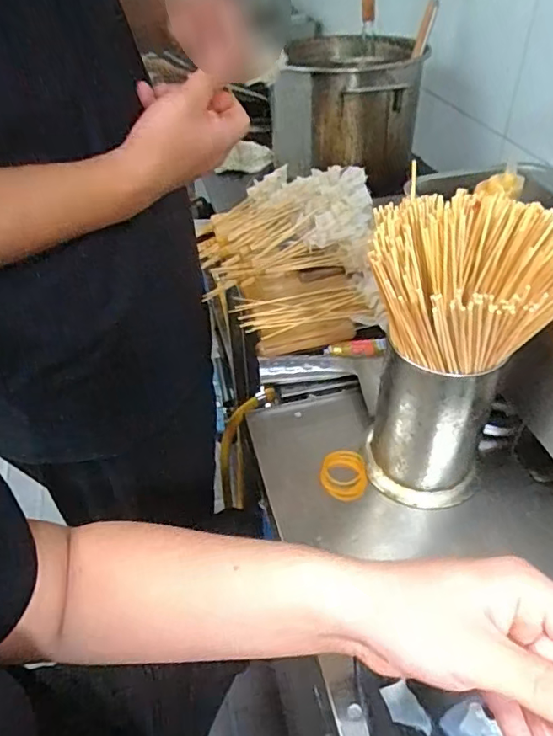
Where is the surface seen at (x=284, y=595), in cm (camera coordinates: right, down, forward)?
(0.4, 12.5, 29.5)

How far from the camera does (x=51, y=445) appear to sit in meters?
0.569

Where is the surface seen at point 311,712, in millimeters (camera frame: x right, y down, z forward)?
(65, 644, 1006)

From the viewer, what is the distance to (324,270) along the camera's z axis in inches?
28.92

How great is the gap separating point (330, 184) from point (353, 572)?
0.586 meters

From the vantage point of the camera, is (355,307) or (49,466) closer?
(49,466)

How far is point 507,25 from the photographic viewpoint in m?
0.912

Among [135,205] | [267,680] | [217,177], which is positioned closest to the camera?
[135,205]

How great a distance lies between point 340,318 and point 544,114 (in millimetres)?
608

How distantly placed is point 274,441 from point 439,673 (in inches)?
13.09

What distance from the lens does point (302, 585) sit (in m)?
0.293

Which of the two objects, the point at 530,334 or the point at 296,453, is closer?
the point at 530,334

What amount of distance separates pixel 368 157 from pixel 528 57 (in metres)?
0.298

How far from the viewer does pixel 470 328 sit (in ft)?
1.159

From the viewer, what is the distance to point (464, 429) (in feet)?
1.474

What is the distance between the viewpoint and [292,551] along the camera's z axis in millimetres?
317

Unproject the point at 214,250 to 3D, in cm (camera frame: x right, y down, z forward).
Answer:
(-8.9, -16.9, 77.2)

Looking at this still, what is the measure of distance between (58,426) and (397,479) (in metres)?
0.343

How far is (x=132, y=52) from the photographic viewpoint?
0.455m

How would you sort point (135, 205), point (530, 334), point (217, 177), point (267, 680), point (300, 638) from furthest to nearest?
point (217, 177) > point (267, 680) > point (135, 205) > point (530, 334) > point (300, 638)

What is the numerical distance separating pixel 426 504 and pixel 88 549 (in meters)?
0.301

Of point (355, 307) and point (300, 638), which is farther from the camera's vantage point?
point (355, 307)

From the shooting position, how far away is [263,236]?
78.4cm
